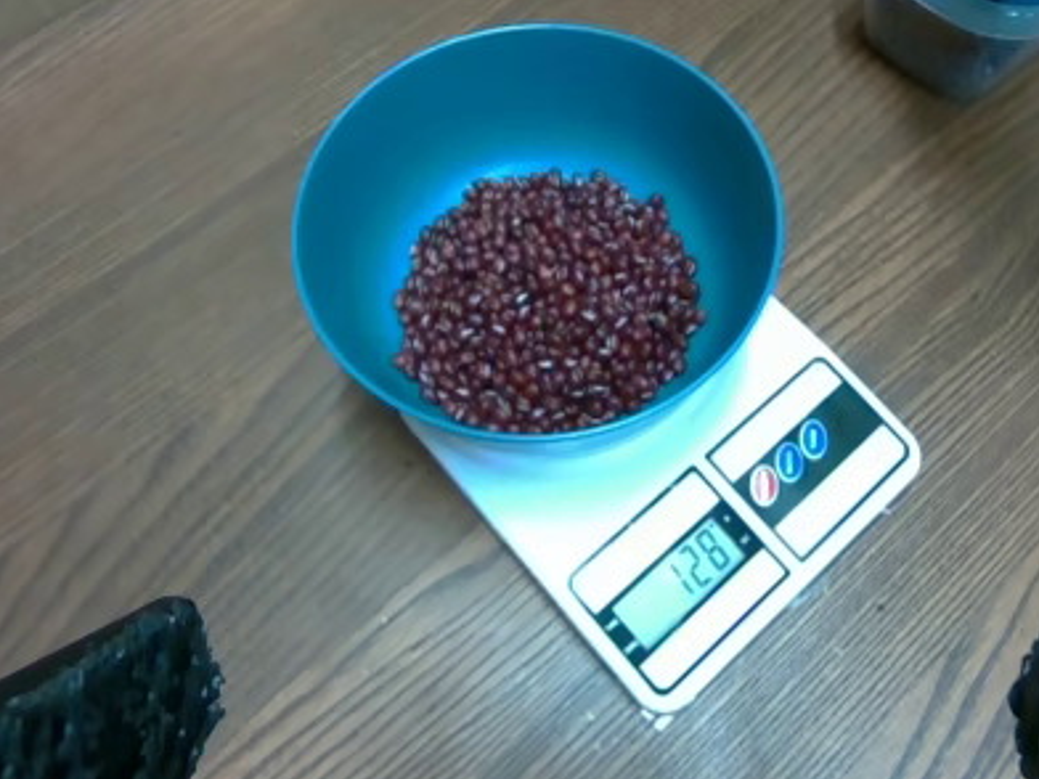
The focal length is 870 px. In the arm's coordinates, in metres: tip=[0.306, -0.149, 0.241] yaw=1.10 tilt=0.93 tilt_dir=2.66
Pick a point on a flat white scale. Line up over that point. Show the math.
Flat white scale: at (828, 438)
Spot straight below the gripper: (617, 740)
Offset right in the picture ≈ 0.083 m
Offset up in the picture ≈ 0.112 m
Picture right, in the arm's axes = (cos(yaw), sin(yaw)) = (cos(1.10), sin(1.10)) = (0.454, 0.891)
Picture up, in the arm's axes = (-sin(yaw), cos(yaw)) = (-0.891, 0.454)
Move = offset right * picture right + offset up * picture up = 0.083 * (0.454, 0.891) + 0.112 * (-0.891, 0.454) = (-0.062, 0.125) m
New position = tip + move = (0.306, -0.149) + (-0.062, 0.125) = (0.244, -0.024) m
Length of the move = sqrt((-0.062)^2 + 0.125^2) = 0.140 m
Lined up before the move (within 0.02 m)? 0.140 >= 0.02, so no
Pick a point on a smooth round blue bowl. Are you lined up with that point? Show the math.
Smooth round blue bowl: at (356, 210)
Spot straight below the gripper: (617, 740)
Offset right in the picture ≈ -0.102 m
Offset up in the picture ≈ 0.177 m
Picture right, in the arm's axes = (cos(yaw), sin(yaw)) = (cos(1.10), sin(1.10)) = (0.454, 0.891)
Picture up, in the arm's axes = (-sin(yaw), cos(yaw)) = (-0.891, 0.454)
Move = offset right * picture right + offset up * picture up = -0.102 * (0.454, 0.891) + 0.177 * (-0.891, 0.454) = (-0.204, -0.011) m
New position = tip + move = (0.306, -0.149) + (-0.204, -0.011) = (0.102, -0.160) m
Length of the move = sqrt((-0.204)^2 + (-0.011)^2) = 0.204 m
Lined up (within 0.02 m)? 0.204 >= 0.02, so no
